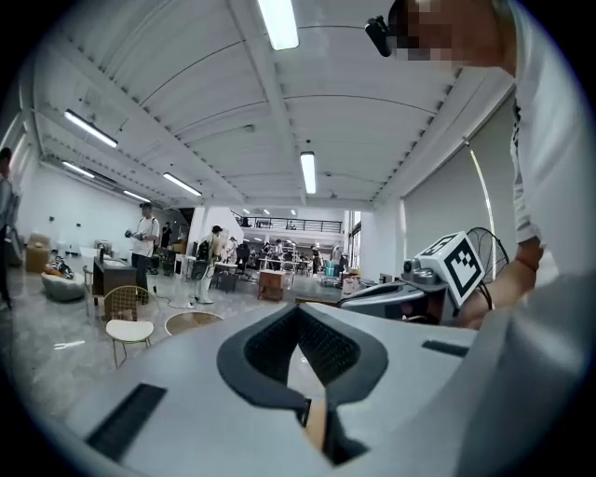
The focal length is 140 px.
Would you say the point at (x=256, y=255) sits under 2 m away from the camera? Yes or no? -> No
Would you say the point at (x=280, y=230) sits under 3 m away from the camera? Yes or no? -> No
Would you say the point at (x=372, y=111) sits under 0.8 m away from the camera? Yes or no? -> No
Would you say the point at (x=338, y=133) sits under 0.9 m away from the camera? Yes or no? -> No
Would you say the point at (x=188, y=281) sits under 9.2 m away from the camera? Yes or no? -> Yes
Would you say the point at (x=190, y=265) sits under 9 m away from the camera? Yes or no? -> Yes
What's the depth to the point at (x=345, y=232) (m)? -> Approx. 5.36 m
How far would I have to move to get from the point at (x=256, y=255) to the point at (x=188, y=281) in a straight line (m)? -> Approx. 2.44 m
